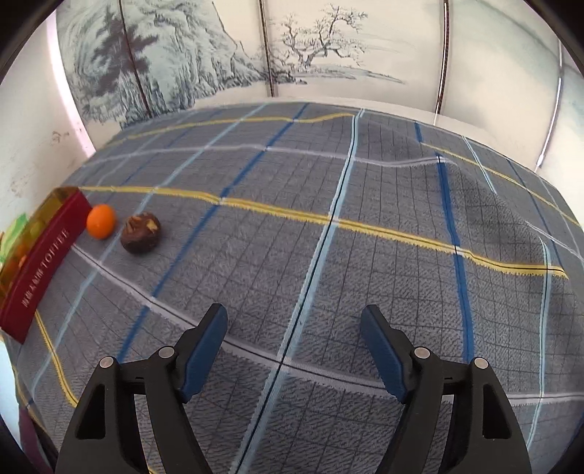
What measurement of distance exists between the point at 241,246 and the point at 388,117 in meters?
0.36

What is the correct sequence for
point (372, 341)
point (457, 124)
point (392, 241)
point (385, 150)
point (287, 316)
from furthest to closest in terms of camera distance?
point (457, 124) > point (385, 150) > point (392, 241) > point (287, 316) > point (372, 341)

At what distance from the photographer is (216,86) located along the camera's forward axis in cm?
55.3

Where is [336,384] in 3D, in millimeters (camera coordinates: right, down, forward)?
(23, 71, 100)

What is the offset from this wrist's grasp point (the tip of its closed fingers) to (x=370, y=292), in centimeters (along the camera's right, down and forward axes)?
(4.7, -0.8, 0.2)

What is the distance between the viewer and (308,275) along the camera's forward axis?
144mm

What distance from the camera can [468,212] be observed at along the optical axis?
0.16m

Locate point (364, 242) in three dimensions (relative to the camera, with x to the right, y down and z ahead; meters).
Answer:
(0.052, -0.004, 0.157)

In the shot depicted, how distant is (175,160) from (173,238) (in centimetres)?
17.0

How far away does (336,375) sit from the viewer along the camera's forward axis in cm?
10.3

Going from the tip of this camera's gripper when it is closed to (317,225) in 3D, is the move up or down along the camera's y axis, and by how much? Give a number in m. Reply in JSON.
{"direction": "up", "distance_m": 0.053}

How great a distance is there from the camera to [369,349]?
0.10 metres

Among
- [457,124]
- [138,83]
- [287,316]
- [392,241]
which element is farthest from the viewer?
[138,83]

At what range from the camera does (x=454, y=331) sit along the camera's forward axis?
106mm

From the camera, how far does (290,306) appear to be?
0.431 ft

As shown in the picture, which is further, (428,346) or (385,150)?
(385,150)

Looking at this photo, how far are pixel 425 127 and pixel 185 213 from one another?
0.40 meters

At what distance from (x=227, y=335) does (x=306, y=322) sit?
47mm

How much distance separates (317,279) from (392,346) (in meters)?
0.07

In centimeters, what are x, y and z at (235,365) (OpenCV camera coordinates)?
(-3.1, 6.5, 11.0)

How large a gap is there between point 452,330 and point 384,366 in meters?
0.07

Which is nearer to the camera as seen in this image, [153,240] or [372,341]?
[372,341]

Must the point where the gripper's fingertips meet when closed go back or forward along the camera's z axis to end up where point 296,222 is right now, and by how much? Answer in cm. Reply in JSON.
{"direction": "forward", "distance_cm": 4.6}

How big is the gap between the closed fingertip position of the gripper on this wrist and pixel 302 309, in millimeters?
5

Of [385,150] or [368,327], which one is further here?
[385,150]

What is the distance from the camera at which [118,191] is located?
252 mm

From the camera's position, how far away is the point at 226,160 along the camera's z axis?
253mm
